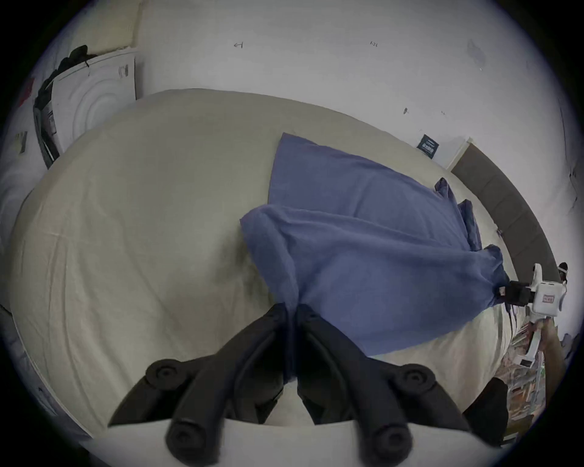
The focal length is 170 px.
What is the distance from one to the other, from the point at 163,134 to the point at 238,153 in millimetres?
200

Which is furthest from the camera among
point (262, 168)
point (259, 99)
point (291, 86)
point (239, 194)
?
point (291, 86)

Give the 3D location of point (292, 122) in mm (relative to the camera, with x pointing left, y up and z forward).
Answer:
(0, 304, 404)

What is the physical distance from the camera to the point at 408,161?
0.50 metres

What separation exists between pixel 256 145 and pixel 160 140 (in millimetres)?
198

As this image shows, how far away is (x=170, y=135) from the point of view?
253mm

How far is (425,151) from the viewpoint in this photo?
2.862 ft

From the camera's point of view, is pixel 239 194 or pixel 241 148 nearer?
pixel 239 194

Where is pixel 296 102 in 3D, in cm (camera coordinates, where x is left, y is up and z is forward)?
(-2.0, 62.1, 66.2)

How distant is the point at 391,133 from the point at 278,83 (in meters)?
0.72

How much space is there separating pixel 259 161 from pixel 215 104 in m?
0.41

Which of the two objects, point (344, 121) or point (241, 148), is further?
point (344, 121)

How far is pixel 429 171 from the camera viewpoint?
541mm

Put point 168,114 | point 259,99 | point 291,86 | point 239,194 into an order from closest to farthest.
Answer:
1. point 239,194
2. point 168,114
3. point 259,99
4. point 291,86

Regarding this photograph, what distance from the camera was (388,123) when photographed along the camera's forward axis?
783 mm

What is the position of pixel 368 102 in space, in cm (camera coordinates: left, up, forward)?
(-41.5, 72.3, 70.2)

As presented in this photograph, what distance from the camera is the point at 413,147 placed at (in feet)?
2.50

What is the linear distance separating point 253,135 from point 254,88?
68.7 centimetres

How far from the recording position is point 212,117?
334mm

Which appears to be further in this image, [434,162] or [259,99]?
[434,162]

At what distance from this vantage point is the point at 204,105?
400 millimetres

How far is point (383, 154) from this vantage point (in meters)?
0.43

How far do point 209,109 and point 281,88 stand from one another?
524mm
